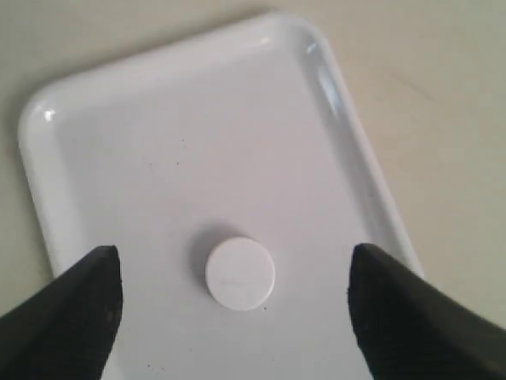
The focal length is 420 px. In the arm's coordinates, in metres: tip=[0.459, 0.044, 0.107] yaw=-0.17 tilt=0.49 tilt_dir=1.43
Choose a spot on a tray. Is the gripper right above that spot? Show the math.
Tray: at (169, 152)
Where the gripper would land: (233, 245)
Offset right in the picture: about -0.041 m
Offset up in the picture: about 0.057 m
Picture right, in the arm's axes = (cos(yaw), sin(yaw)) = (cos(-0.17), sin(-0.17)) = (0.986, -0.169)
Picture up, in the arm's axes = (-sin(yaw), cos(yaw)) = (0.169, 0.986)
Move = offset right * picture right + offset up * picture up = -0.041 * (0.986, -0.169) + 0.057 * (0.169, 0.986) = (-0.031, 0.063) m
Goal = tip + move = (0.459, 0.044) + (-0.031, 0.063) = (0.428, 0.107) m
Length of the move = sqrt((-0.031)^2 + 0.063^2) = 0.070 m
Lined up (within 0.02 m)? 0.070 >= 0.02, so no
